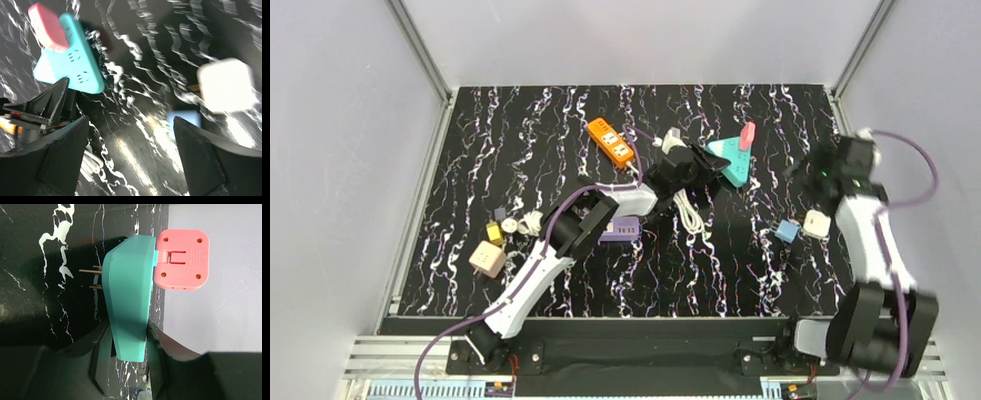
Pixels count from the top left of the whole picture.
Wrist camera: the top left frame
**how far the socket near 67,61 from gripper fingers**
Roughly 0.203 m.

